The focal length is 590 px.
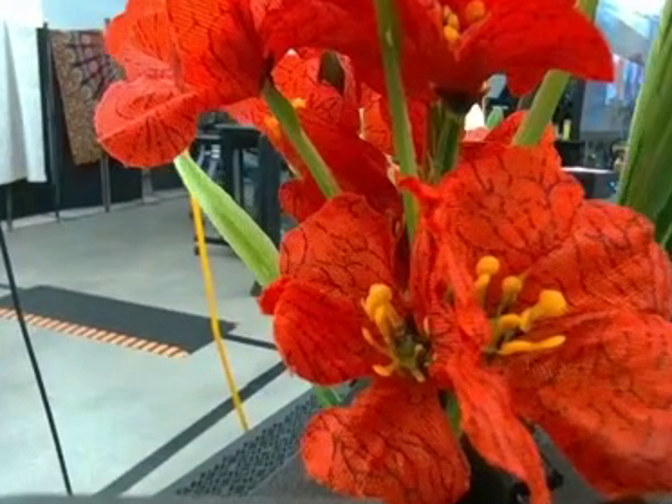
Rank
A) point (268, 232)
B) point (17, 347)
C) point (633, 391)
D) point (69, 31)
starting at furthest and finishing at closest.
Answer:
point (69, 31)
point (268, 232)
point (17, 347)
point (633, 391)

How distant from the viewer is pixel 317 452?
2.59 inches

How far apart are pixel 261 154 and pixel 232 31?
3.728m

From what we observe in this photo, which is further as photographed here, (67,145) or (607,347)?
(67,145)

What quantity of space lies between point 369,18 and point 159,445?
2.195 m

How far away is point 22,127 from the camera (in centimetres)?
479.8

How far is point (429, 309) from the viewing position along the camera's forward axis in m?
0.085

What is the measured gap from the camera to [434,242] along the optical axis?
0.086m

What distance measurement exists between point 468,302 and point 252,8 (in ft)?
0.187

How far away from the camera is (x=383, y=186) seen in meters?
0.099

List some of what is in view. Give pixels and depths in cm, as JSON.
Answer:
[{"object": "red blooms", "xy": [392, 452], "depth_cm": 6.9}]

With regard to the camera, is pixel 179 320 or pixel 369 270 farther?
pixel 179 320

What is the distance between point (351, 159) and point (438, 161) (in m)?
0.016

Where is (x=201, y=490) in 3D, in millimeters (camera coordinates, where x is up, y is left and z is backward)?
(-374, 210, -903)

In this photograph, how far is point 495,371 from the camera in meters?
0.081

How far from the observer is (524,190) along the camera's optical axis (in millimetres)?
86

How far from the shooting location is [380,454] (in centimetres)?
6.6

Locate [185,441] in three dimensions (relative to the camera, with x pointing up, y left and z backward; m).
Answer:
(-0.685, 0.542, -2.094)
